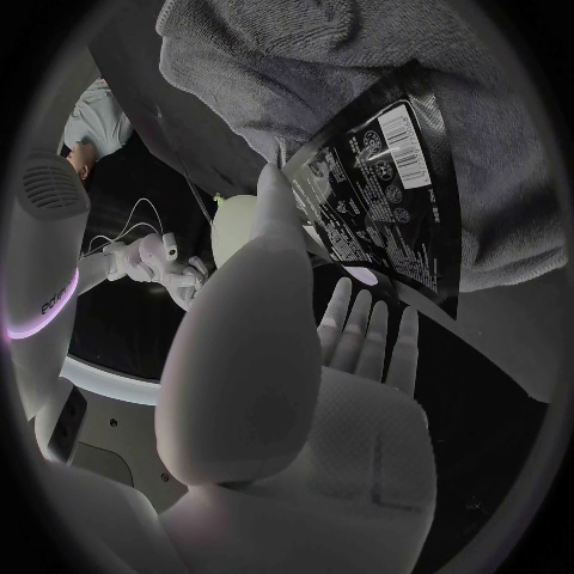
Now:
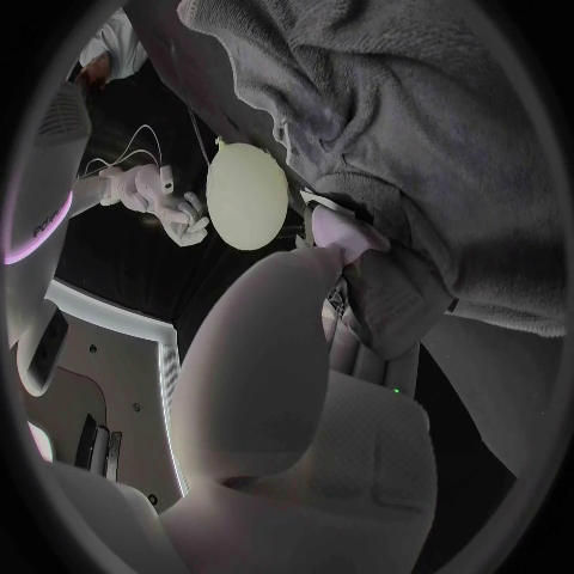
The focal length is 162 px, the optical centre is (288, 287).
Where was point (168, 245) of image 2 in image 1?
[177, 312]
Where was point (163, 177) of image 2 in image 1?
[166, 244]
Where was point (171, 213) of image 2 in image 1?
[177, 278]
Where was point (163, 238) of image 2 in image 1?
[171, 306]
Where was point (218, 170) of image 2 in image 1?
[220, 225]
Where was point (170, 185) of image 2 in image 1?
[174, 252]
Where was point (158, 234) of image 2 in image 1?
[166, 302]
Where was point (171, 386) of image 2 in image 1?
hidden
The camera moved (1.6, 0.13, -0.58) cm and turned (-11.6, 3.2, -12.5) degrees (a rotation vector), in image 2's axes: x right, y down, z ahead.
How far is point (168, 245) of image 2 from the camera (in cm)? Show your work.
Same point in image 1: (177, 312)
Lens distortion: too large to triangulate
Estimated depth ≈ 117.2 cm
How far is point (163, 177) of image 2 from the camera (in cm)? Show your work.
Same point in image 1: (166, 244)
Lens distortion: too large to triangulate
Estimated depth ≈ 29.1 cm
